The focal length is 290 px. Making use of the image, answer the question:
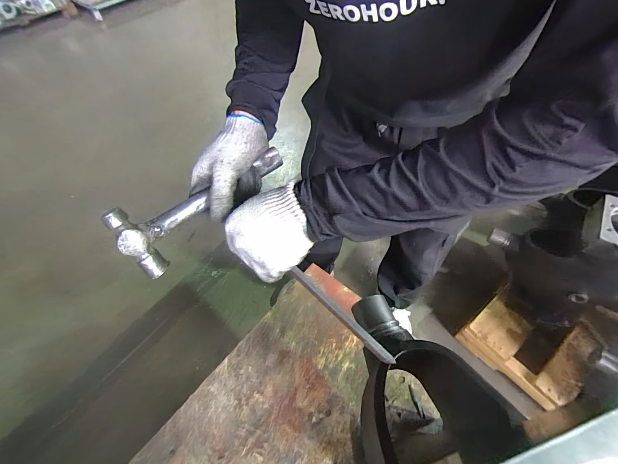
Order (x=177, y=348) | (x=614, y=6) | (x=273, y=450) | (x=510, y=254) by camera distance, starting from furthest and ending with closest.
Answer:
1. (x=177, y=348)
2. (x=510, y=254)
3. (x=273, y=450)
4. (x=614, y=6)

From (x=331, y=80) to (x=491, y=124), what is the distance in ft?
1.132

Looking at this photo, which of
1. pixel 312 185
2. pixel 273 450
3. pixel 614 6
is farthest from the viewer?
pixel 273 450

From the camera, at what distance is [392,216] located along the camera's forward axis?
25.8 centimetres

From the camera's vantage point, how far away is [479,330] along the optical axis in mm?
932

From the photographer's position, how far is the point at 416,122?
0.484m

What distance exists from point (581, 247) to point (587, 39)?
797mm

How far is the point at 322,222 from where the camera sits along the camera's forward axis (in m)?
0.280

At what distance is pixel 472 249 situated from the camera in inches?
48.80

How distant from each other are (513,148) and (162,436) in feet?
2.115

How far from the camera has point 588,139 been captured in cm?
18.4

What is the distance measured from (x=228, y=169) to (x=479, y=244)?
1.238 meters

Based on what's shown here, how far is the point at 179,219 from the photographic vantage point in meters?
0.343

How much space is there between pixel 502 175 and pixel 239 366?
0.534 meters

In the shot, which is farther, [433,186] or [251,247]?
[251,247]

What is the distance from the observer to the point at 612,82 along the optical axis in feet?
0.513

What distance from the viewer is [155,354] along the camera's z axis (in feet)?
3.640

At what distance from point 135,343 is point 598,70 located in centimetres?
146.8

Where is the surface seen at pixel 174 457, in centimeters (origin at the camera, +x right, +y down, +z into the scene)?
(-22.6, 37.9, 48.2)

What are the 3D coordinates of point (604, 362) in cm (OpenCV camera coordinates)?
(69.8, 30.8, 67.4)

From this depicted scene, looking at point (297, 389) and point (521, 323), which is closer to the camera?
point (297, 389)

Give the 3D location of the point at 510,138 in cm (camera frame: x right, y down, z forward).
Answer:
(14.1, -6.5, 20.0)

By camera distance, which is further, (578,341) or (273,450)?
(578,341)
